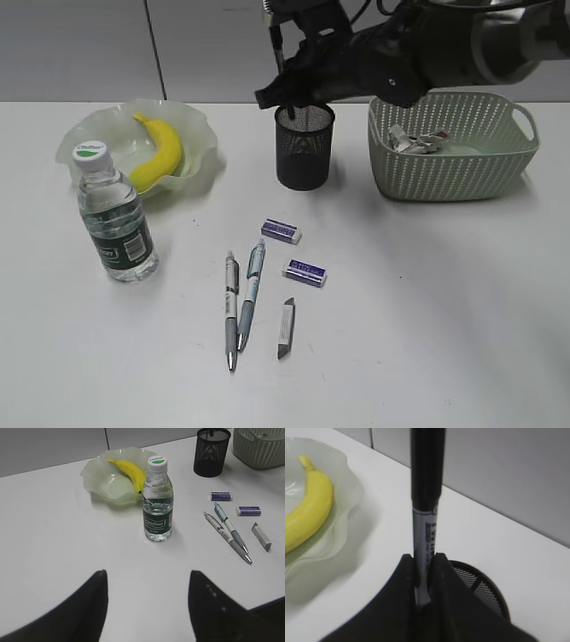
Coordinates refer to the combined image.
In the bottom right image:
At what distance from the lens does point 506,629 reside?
6.3cm

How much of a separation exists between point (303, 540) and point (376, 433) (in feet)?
0.68

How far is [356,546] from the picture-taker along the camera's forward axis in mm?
285

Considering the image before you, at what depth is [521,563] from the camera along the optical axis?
0.30 metres

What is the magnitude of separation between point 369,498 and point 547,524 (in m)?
0.24

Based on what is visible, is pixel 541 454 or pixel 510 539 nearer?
pixel 541 454

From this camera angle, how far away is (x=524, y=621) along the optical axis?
261 millimetres

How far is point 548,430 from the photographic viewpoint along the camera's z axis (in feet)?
0.78

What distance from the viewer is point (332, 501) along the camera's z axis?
316 mm

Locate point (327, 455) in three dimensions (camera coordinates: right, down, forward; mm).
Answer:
(-136, -108, 319)

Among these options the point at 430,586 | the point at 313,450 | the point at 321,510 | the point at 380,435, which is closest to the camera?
the point at 430,586

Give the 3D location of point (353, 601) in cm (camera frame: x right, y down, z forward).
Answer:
(-7.8, 7.0, 25.2)

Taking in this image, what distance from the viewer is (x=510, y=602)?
0.885ft

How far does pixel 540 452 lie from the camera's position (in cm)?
25.7

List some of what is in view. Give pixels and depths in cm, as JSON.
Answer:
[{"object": "black marker", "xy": [426, 508], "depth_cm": 8.5}]

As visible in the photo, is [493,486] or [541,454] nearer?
[541,454]

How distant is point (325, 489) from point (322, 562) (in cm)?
9.6

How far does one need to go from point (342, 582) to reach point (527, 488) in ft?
0.81
